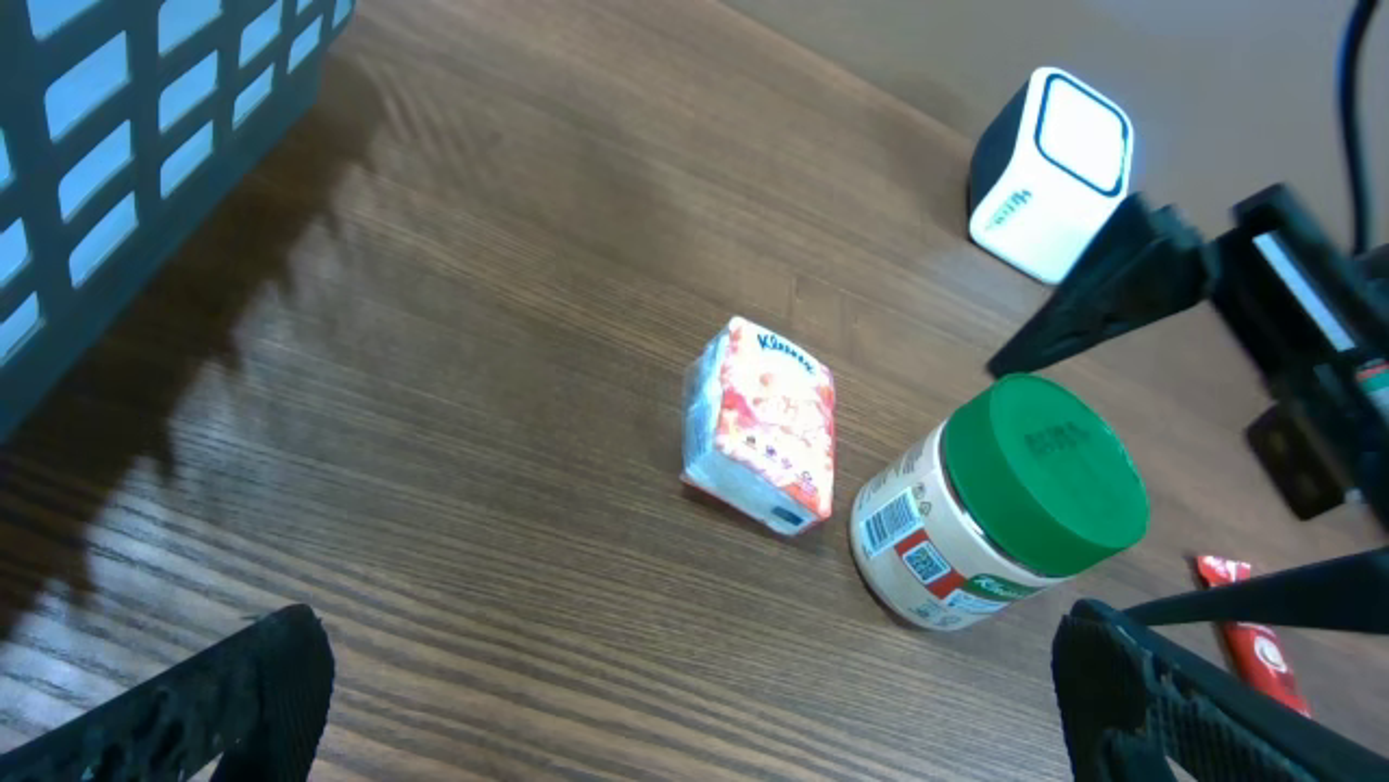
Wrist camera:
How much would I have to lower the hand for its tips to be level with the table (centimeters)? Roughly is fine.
13
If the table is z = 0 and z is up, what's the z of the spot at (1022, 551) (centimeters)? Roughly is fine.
7
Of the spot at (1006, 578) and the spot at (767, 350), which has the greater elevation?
spot at (1006, 578)
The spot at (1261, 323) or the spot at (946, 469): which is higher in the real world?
spot at (1261, 323)
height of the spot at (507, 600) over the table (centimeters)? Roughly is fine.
0
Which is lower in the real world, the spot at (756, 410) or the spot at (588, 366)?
spot at (588, 366)
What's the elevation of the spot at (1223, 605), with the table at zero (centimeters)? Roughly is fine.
10
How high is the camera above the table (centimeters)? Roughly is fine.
21
